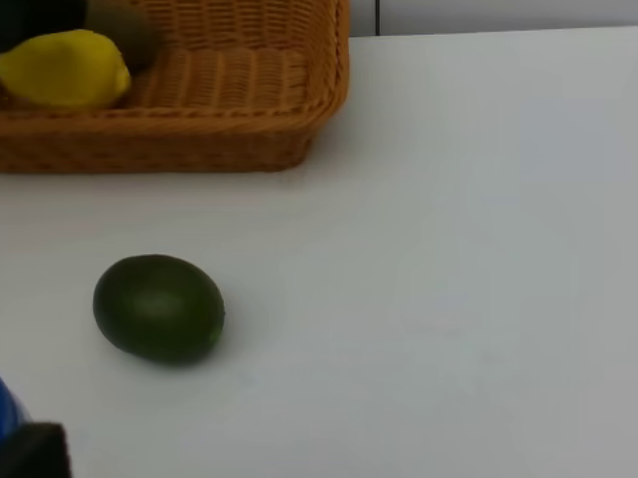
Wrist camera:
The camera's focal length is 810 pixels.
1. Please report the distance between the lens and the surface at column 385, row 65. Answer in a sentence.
In camera coordinates, the surface at column 385, row 65 has a depth of 65.4 centimeters.
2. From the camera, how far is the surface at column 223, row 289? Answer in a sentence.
The camera is separated from the surface at column 223, row 289 by 49.9 centimeters.
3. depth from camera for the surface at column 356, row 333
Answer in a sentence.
The picture puts the surface at column 356, row 333 at a depth of 47.2 centimeters.
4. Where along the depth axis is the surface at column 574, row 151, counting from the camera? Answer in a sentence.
The z-distance from the camera to the surface at column 574, row 151 is 57.3 centimeters.
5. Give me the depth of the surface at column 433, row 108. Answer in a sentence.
Looking through the camera, the surface at column 433, row 108 is about 61.4 centimeters away.
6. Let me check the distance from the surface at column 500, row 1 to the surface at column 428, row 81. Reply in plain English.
Straight-line distance, the surface at column 500, row 1 to the surface at column 428, row 81: 11.3 centimeters.
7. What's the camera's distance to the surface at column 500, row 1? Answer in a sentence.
The range from the camera to the surface at column 500, row 1 is 68.5 centimeters.
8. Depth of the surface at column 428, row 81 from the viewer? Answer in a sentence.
The surface at column 428, row 81 appears at a camera distance of 63.6 centimeters.
